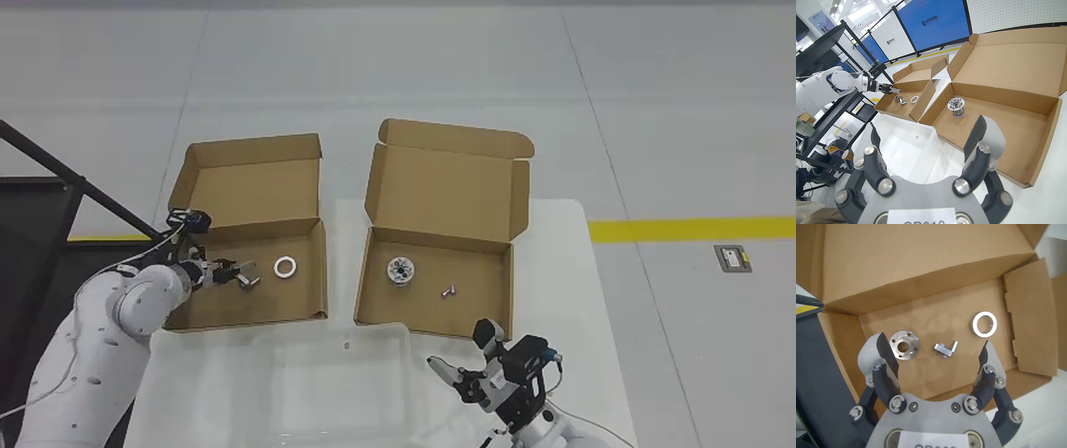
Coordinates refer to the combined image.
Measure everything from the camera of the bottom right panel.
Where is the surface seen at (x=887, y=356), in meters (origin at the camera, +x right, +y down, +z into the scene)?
(-0.042, 0.019, 0.098)

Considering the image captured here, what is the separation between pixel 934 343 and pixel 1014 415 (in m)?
0.15

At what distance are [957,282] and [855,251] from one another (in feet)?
0.50

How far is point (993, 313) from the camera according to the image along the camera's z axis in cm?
20.4

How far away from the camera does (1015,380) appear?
196 millimetres

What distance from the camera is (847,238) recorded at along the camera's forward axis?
0.422 feet

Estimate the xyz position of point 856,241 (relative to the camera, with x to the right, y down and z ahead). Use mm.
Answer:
(-103, -131, 128)

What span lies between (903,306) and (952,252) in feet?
0.37

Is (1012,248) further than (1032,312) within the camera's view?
No

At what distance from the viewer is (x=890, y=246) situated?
0.13 meters

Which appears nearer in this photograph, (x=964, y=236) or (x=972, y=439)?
(x=972, y=439)

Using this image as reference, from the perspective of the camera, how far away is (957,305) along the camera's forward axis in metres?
0.20

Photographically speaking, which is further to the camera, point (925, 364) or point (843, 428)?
point (843, 428)

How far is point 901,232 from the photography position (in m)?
0.13

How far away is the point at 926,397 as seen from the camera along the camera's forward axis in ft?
0.70

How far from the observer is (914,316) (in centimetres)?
19.1

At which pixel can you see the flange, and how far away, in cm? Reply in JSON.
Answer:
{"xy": [905, 347], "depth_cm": 19.5}

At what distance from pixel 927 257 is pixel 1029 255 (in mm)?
150
